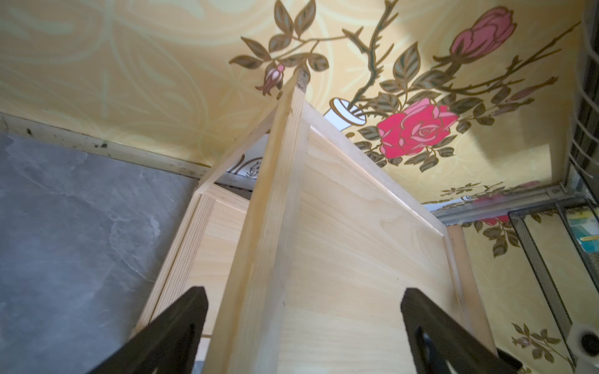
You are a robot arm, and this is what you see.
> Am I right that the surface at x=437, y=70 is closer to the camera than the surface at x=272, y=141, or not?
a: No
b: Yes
a: No
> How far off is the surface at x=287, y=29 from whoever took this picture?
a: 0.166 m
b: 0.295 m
a: 0.166 m
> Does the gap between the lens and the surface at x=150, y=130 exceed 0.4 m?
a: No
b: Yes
a: No
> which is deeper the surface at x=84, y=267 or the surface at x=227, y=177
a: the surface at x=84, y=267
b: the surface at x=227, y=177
b: the surface at x=227, y=177
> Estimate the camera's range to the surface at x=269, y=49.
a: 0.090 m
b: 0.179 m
b: 0.179 m
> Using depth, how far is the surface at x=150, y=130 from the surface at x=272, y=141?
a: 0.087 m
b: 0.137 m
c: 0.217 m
c: 0.217 m
